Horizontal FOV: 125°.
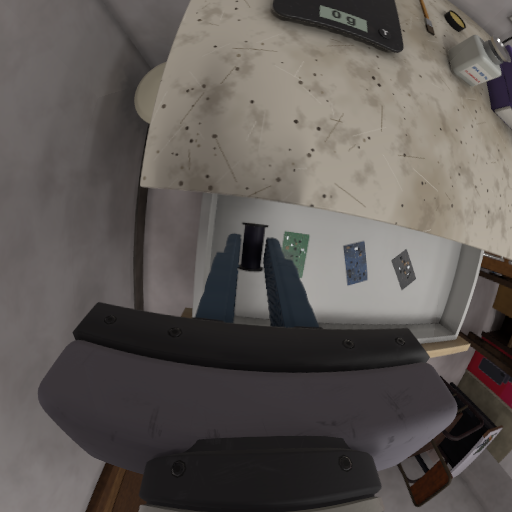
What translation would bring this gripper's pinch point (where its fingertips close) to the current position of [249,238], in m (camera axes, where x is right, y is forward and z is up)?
(-0.002, -0.013, 0.008)

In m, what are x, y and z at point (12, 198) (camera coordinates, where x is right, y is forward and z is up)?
(-0.472, 0.266, 0.111)

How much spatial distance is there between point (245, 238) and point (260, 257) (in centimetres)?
2.1

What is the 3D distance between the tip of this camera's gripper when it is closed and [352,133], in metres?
0.161

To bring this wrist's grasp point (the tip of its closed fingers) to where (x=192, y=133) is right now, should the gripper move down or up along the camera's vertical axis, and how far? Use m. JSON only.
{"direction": "up", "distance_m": 0.114}

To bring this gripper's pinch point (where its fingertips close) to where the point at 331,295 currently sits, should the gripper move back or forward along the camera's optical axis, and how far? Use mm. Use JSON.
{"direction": "forward", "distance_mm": 168}

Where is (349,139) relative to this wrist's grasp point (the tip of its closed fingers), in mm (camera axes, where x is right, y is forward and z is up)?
(101, 3, 115)

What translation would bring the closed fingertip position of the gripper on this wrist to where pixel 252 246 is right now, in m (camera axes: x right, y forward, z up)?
(0.000, -0.012, 0.001)

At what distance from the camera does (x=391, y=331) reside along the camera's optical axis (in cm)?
8.1

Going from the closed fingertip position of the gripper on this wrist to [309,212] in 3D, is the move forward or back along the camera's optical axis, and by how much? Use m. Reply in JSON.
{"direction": "forward", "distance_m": 0.137}

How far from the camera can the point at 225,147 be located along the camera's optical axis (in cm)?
20.8

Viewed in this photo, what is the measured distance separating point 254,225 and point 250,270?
0.124 feet

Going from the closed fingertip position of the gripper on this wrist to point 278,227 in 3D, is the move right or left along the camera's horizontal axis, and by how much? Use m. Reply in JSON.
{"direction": "right", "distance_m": 0.037}

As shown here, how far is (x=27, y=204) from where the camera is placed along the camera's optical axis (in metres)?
0.313

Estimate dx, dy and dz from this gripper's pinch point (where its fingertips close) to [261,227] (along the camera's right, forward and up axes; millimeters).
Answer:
(8, -13, 17)

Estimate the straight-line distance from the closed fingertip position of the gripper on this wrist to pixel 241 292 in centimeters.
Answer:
17.2

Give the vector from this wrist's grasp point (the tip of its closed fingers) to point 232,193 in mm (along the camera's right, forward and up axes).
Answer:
(-19, 10, 53)

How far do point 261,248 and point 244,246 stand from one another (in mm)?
15

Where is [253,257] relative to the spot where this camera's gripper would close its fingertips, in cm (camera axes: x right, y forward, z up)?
(0.1, -1.1, -0.8)

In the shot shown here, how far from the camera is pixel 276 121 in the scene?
204 millimetres
